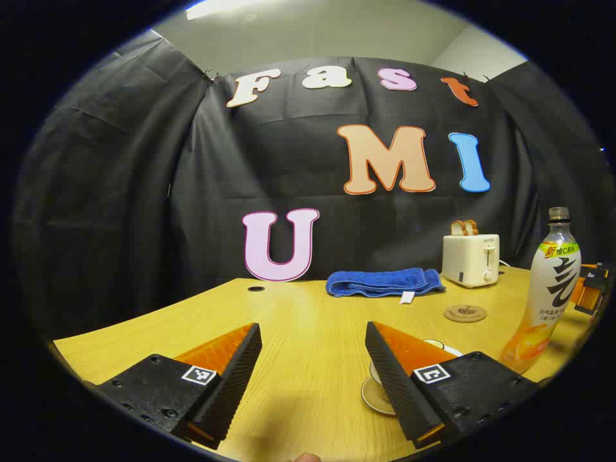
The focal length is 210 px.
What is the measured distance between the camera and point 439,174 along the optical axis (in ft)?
2.176

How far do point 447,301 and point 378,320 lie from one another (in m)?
0.186

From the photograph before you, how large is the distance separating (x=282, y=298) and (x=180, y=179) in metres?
0.643

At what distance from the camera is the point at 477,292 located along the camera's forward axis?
35.9 cm

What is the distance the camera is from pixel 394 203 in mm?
681

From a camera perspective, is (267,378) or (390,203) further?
(390,203)

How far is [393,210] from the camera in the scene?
68.2 cm

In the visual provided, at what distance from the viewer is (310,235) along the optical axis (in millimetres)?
723

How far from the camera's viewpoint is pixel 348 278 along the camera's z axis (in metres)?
0.563

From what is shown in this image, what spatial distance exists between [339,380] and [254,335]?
0.413 ft

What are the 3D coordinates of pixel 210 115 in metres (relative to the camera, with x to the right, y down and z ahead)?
(-0.476, -0.632, 0.764)

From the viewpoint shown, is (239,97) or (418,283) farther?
(239,97)

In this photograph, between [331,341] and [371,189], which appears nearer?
[331,341]

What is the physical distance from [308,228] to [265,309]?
1.280ft

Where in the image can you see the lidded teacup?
[374, 371]

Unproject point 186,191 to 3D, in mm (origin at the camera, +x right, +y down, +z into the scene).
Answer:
(-472, -175, 684)

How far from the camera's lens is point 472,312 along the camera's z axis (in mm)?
265

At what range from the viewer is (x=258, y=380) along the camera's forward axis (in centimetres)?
16.1
